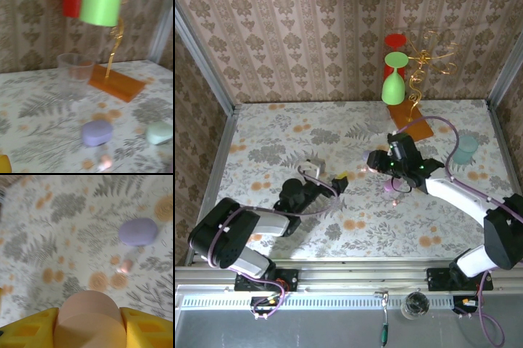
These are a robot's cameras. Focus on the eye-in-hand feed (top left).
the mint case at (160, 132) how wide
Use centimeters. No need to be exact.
4 centimeters.
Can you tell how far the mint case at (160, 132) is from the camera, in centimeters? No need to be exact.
33 centimeters.
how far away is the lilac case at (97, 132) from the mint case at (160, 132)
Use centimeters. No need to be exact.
12 centimeters.
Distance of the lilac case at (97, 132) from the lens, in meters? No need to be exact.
0.30 meters.
